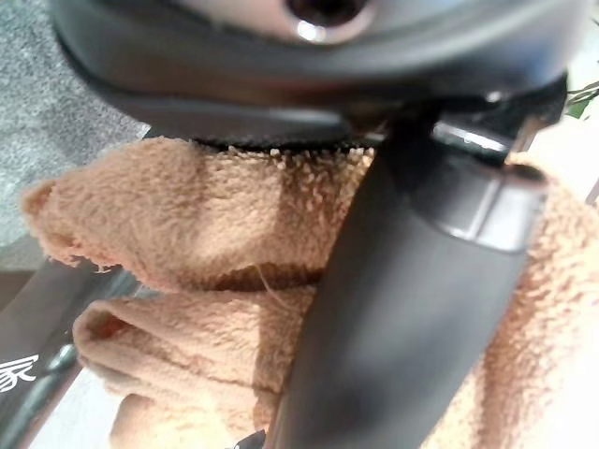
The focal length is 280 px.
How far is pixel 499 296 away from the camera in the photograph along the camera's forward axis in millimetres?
60

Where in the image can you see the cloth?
(188, 214)

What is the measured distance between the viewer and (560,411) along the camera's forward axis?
0.06 metres

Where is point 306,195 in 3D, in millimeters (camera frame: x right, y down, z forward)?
(-1, -11, 76)

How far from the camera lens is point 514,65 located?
0.05 meters

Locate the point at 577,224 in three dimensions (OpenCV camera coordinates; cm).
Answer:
(6.4, -0.3, 6.8)

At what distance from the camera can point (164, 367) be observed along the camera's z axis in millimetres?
76

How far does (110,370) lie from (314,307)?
5.8 centimetres

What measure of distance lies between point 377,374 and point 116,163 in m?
0.09

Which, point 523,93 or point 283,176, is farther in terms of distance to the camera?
point 283,176

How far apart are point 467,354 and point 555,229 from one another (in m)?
0.04

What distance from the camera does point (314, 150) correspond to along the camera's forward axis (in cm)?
7.4

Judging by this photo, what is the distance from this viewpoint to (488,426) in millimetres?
73

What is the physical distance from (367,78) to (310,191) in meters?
0.03

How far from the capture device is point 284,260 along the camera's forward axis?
78 mm

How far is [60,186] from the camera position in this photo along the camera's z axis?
0.250 ft
